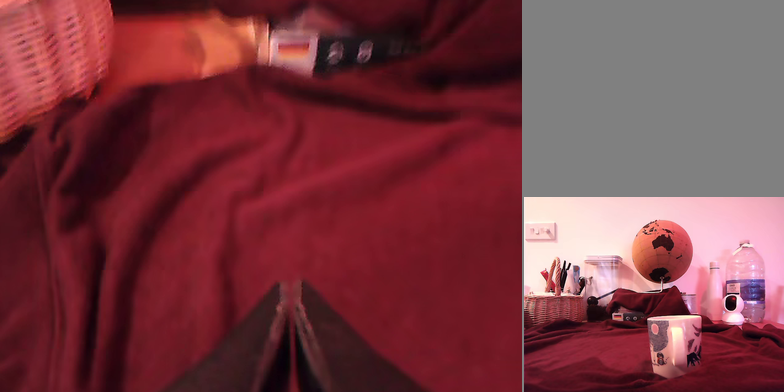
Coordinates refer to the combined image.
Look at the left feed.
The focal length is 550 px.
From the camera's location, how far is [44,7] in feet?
1.21

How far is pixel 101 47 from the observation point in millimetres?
442

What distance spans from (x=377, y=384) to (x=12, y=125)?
14.92 inches

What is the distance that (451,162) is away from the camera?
0.43 m

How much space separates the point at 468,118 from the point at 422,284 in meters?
0.18

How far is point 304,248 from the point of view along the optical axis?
363 mm

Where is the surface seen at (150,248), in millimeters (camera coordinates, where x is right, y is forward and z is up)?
(-70, 353, -33)

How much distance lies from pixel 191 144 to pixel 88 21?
0.389 ft

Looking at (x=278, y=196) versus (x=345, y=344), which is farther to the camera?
(x=278, y=196)

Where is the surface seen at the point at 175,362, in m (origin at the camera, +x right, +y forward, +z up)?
(-0.046, 0.301, -0.089)

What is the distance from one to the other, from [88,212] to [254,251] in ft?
0.36

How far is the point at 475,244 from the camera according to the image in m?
0.37

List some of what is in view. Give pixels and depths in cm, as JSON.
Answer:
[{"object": "dark red cloth", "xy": [362, 195], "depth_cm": 39.8}]

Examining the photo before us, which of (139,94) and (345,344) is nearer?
(345,344)

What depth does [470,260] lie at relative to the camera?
1.195ft

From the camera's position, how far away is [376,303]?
0.34 meters

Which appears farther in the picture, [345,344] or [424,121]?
[424,121]

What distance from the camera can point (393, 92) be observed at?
1.521 feet
